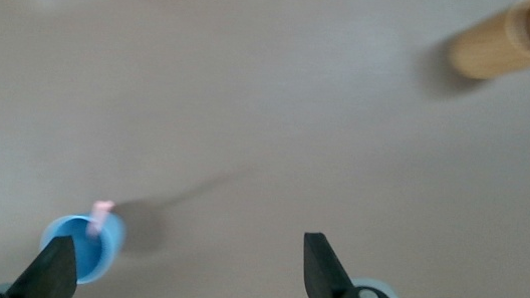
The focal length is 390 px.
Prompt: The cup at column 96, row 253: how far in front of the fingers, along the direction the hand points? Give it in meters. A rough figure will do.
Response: 0.34 m

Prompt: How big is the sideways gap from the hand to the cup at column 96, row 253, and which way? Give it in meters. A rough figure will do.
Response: 0.15 m to the left

